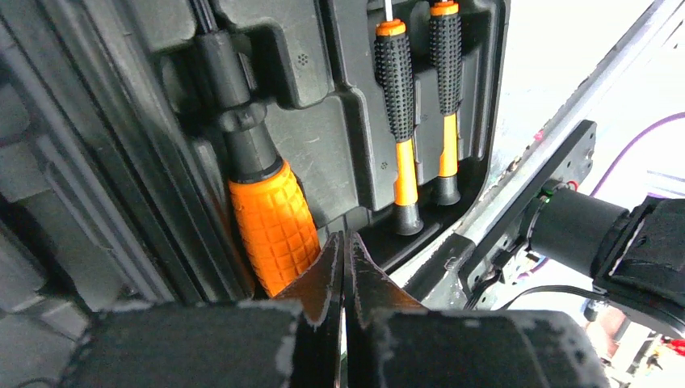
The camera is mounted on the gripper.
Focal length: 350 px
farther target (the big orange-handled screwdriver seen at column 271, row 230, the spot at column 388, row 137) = The spot at column 388, row 137
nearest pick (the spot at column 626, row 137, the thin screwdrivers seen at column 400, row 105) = The thin screwdrivers seen at column 400, row 105
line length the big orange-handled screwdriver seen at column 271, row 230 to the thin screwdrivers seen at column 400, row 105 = 69 millimetres
